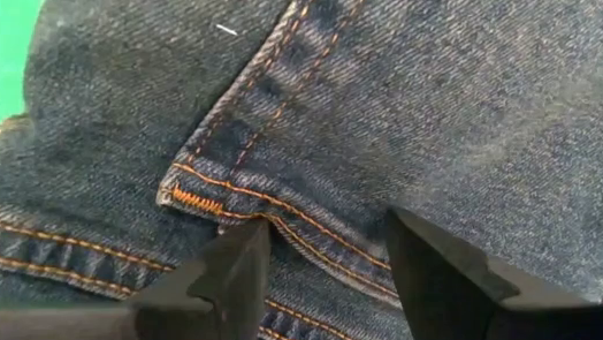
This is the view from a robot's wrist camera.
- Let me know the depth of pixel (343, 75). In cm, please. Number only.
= 9.5
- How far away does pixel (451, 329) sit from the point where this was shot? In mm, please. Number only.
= 75
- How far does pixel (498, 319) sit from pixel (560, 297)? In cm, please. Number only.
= 1.0
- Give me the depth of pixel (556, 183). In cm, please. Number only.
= 12.3
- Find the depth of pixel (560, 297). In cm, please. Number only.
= 6.0
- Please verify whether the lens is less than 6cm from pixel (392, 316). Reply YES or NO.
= NO.
